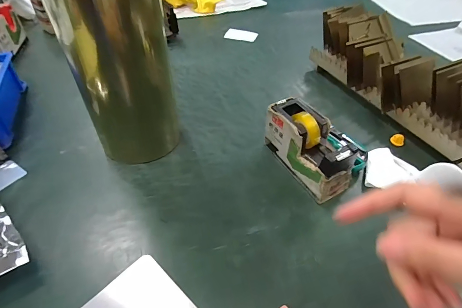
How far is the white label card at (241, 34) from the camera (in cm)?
74.0
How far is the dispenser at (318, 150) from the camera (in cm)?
41.3
